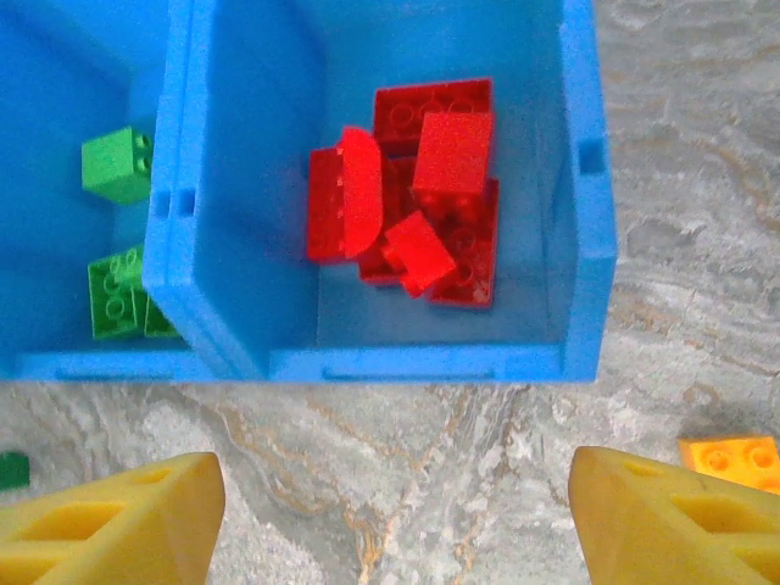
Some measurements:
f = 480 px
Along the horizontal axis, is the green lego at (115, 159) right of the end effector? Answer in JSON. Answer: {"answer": false}
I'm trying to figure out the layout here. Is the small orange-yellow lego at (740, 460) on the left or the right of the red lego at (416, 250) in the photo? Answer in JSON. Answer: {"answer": "right"}
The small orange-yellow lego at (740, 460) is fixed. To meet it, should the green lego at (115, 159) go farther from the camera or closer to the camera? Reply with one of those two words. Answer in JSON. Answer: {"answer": "closer"}
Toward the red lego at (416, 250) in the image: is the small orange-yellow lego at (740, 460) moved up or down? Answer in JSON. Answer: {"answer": "up"}
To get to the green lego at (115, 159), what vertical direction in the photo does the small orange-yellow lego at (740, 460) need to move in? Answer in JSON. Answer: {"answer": "up"}
